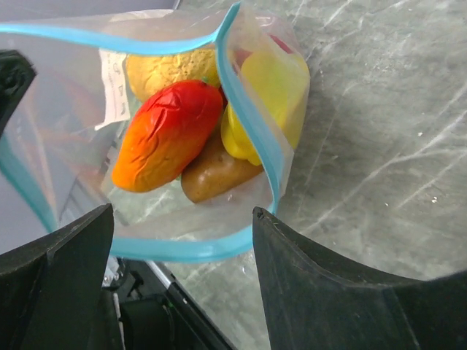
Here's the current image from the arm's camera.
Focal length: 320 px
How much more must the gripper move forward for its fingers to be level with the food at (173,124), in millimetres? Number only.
75
